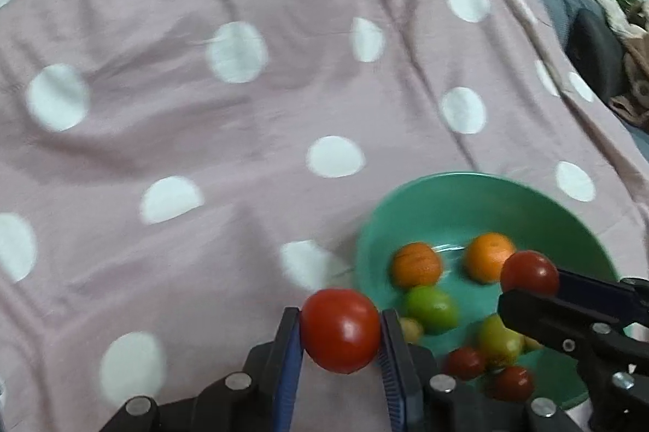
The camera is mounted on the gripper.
Suppose the robot wants the green bowl at column 445, row 211 dead centre in its view. Should it rotate the camera right or left?
(A) left
(B) right
Answer: B
Does the red tomato at column 338, row 320 miss out on being the less distant of it and the green fruit at column 430, row 305 from the lens?
(A) no
(B) yes
Answer: A
